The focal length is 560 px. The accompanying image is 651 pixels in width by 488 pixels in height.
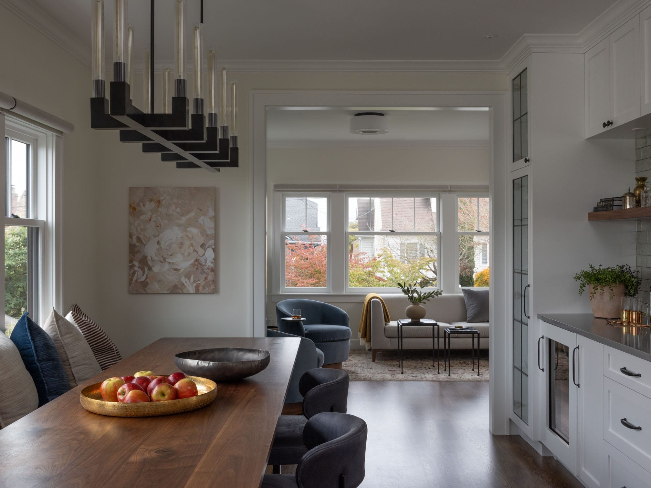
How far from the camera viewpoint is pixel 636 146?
3574 mm

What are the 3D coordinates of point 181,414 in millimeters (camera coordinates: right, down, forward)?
(-468, 554, 1821)

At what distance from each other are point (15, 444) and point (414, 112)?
4948 mm

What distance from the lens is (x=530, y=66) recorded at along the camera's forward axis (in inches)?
144

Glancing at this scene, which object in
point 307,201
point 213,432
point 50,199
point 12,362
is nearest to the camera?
point 213,432

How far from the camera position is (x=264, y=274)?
4.06 m

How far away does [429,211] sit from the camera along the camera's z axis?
763cm

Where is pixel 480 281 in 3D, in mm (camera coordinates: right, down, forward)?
(2086, 500, 7590)

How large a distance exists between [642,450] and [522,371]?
1385 millimetres

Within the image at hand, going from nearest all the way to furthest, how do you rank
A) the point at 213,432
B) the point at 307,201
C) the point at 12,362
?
the point at 213,432
the point at 12,362
the point at 307,201

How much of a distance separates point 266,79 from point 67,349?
2274 mm

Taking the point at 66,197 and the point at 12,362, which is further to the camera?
the point at 66,197

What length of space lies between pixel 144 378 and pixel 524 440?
9.62 feet

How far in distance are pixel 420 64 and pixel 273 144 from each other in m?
3.59

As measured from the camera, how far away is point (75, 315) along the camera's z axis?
3.51m

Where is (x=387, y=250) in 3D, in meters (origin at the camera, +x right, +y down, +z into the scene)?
(0.84, 0.09, 7.63)

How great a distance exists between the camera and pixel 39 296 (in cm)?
344

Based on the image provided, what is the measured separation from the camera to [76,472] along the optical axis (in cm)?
133

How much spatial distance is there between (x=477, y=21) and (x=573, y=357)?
6.58ft

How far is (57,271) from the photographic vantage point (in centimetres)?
351

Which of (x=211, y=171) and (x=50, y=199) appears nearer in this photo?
(x=211, y=171)

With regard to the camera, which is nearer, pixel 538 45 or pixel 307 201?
pixel 538 45

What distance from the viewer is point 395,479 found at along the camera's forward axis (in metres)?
3.23
